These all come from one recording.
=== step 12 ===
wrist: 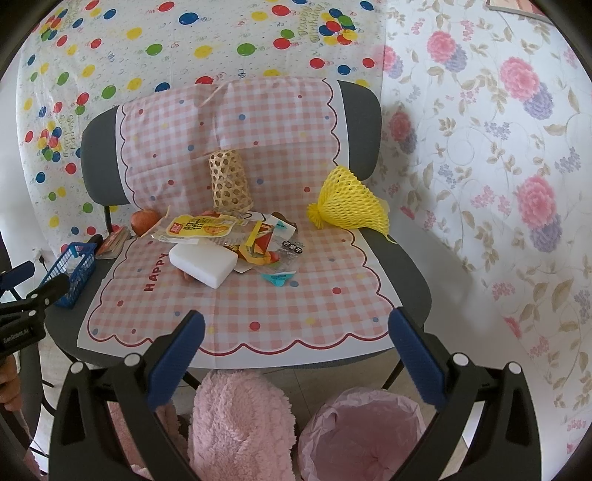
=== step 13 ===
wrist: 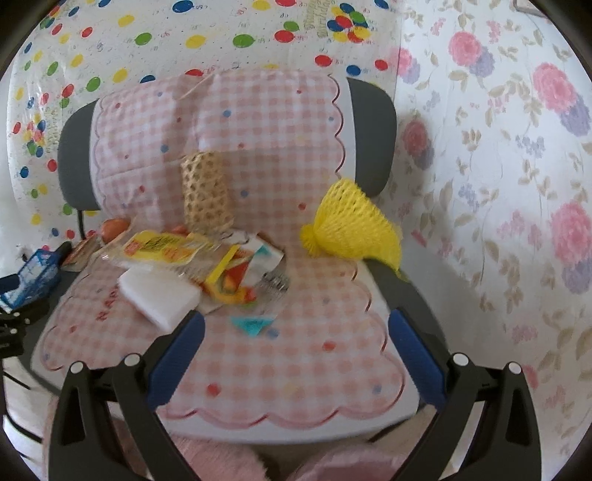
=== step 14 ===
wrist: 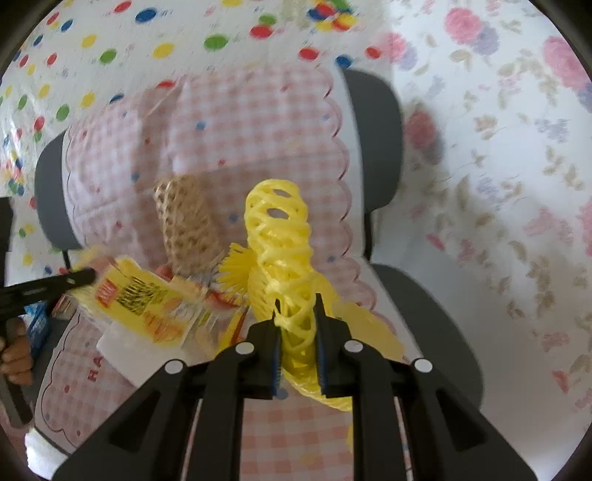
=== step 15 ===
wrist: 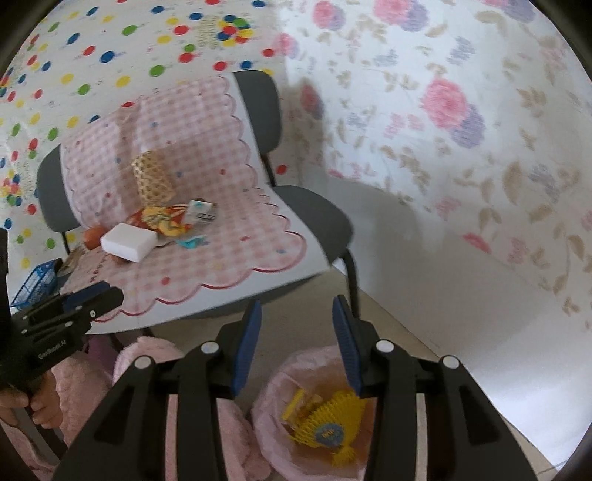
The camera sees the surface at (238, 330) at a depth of 88 mm.
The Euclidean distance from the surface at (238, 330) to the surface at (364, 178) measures 622 mm.
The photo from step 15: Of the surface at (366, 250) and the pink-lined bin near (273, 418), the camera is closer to the pink-lined bin near (273, 418).
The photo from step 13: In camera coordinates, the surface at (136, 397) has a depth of 45 mm.
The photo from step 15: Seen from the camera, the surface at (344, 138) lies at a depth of 611 mm.
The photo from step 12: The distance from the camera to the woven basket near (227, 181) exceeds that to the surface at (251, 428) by 214 mm.
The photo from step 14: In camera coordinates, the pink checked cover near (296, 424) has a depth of 176 mm.
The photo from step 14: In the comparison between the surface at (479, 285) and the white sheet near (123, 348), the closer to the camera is the white sheet near (123, 348).
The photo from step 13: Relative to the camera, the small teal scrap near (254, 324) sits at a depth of 280 mm.
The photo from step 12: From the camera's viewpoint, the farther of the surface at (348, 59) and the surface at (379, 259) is the surface at (348, 59).
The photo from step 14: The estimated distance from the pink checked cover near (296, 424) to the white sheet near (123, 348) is 197 mm.
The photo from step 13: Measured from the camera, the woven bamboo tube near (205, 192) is 338 mm away.
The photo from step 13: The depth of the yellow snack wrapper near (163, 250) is 276 mm.
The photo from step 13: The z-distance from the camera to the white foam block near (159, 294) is 239 mm.
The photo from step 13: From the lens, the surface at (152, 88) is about 300 mm away.
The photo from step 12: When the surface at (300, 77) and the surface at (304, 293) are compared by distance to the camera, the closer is the surface at (304, 293).
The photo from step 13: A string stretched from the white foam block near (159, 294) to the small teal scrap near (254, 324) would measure 127 mm.
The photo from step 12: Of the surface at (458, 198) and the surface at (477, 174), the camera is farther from the surface at (458, 198).
